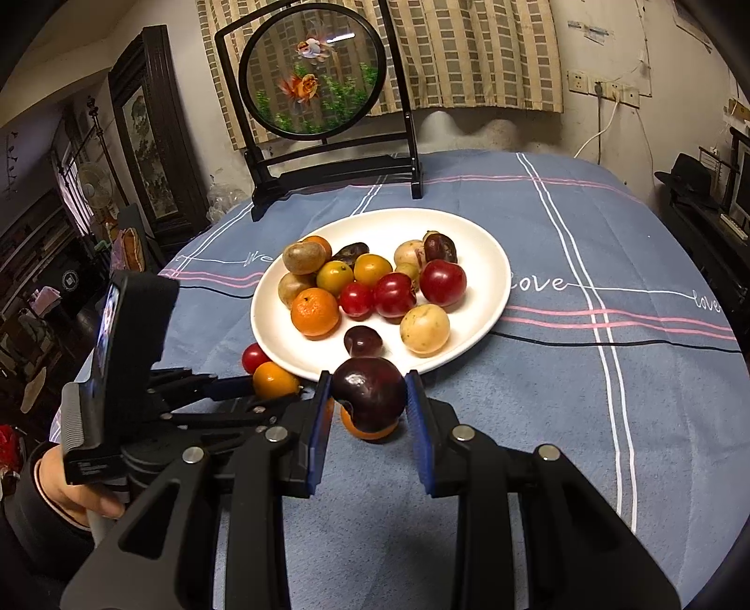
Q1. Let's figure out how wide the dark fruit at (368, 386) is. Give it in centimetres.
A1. ~2.5 cm

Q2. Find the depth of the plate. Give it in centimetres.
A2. ~35.9 cm

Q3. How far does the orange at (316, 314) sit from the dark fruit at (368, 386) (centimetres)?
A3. ~15.2 cm

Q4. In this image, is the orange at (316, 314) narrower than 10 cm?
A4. Yes

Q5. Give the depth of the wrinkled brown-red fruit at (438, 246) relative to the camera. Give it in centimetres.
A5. ~26.8 cm

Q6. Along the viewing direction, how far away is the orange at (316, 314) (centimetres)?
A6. ~24.5 cm

